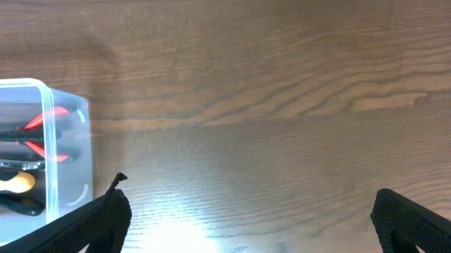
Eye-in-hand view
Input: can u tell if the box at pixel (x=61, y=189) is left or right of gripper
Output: To center on the box at pixel (x=61, y=189), the arm must translate left.
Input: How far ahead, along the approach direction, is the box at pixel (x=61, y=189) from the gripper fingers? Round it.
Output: Projected onto the approach axis, the distance from the fingertips to the box at pixel (x=61, y=189) comes to 6 inches.
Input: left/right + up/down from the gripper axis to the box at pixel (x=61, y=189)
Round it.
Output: In the gripper's own frame, pointing the fingers straight at the box at pixel (x=61, y=189) calls for a shift of 9 inches left and 5 inches down.
